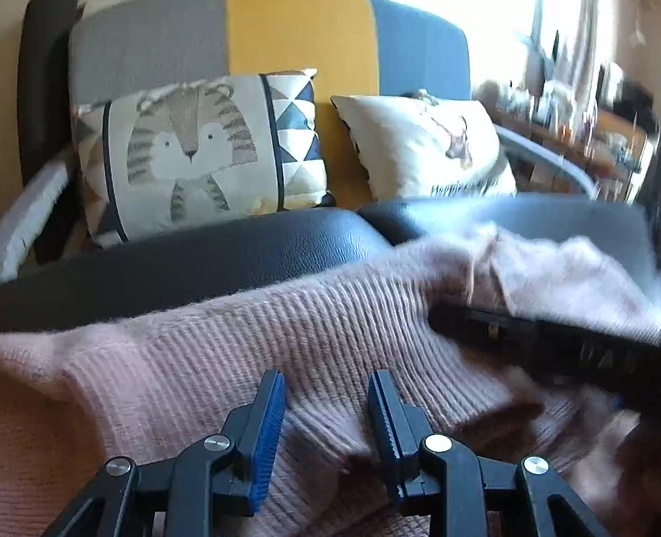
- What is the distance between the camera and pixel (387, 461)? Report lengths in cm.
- 7.6 cm
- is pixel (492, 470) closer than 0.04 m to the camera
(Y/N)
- N
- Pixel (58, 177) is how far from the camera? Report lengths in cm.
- 47.1 cm
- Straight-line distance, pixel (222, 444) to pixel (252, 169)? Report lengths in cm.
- 60.6 cm
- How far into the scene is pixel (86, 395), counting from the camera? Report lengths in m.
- 0.095 m
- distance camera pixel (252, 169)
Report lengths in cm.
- 61.6 cm
